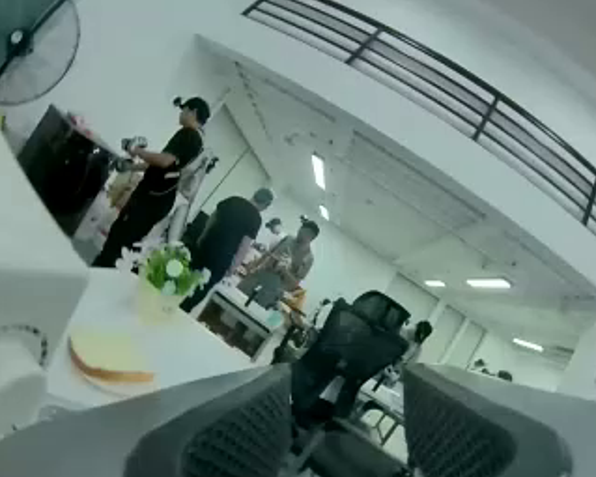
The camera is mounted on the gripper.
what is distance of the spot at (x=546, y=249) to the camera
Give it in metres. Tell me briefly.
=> Measured from the camera, the spot at (x=546, y=249) is 1.930 metres away.
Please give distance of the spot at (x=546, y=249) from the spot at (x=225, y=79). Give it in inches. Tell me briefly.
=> From the spot at (x=546, y=249) to the spot at (x=225, y=79) it is 165.7 inches.
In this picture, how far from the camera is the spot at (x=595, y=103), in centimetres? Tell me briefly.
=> The distance between the lens and the spot at (x=595, y=103) is 217.9 centimetres.
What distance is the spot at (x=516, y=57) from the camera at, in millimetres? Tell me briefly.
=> The estimated depth of the spot at (x=516, y=57) from the camera is 2414 millimetres.
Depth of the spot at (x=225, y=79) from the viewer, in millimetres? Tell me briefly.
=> The distance between the lens and the spot at (x=225, y=79) is 3490 millimetres.
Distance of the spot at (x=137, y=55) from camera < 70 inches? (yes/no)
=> No
